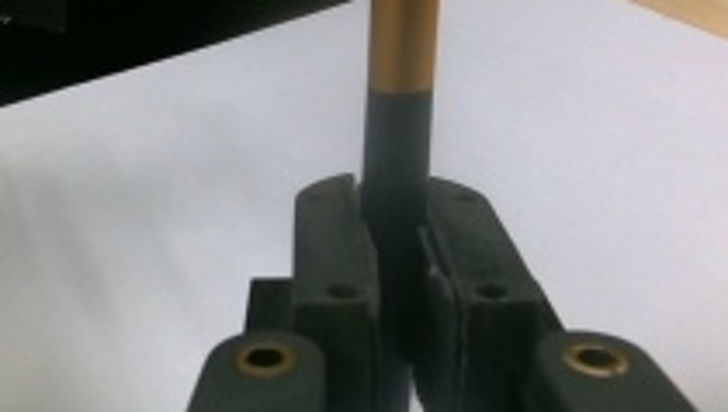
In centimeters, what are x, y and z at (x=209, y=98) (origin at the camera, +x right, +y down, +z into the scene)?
(-10.1, -7.0, 48.5)

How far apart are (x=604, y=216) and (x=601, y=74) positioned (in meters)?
0.135

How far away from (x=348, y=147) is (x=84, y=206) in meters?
0.147

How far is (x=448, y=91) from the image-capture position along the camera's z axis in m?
0.451

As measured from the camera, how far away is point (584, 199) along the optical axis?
0.351 metres

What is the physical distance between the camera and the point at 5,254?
37.2cm

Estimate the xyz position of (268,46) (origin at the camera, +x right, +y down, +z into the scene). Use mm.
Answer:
(-70, -116, 542)

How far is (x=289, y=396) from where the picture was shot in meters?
0.063

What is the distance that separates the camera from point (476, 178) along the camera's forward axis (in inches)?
14.76

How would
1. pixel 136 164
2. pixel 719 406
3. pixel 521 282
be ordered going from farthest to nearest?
pixel 136 164 → pixel 719 406 → pixel 521 282

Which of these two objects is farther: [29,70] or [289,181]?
[29,70]

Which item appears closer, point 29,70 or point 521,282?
point 521,282

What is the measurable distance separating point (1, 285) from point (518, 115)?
0.281 m

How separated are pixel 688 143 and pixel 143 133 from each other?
12.03 inches

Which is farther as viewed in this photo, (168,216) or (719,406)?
(168,216)

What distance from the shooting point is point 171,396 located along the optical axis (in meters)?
0.283

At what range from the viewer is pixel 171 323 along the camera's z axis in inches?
12.45

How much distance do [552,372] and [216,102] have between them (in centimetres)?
43.6

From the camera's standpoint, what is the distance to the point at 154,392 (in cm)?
28.6

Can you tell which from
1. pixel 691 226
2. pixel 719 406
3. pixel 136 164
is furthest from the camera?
pixel 136 164

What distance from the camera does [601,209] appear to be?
1.125 feet

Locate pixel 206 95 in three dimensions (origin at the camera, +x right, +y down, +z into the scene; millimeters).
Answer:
(-105, -74, 492)
